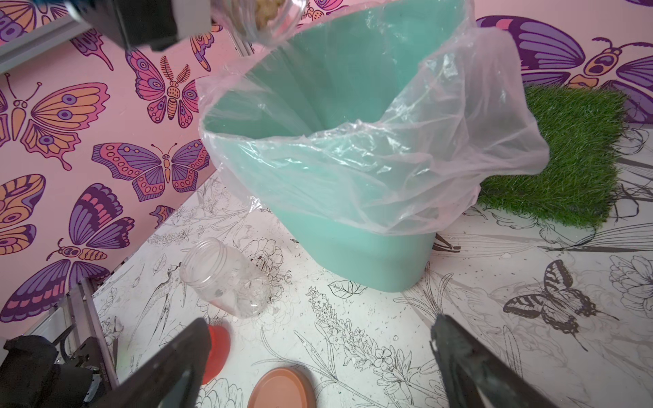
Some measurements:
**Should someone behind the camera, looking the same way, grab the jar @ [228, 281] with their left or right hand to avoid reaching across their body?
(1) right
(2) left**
2

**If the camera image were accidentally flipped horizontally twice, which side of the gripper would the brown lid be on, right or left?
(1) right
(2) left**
2

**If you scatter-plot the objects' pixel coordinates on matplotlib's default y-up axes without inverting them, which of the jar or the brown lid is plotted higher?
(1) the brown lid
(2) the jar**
1

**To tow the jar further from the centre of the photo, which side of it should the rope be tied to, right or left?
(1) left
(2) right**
1

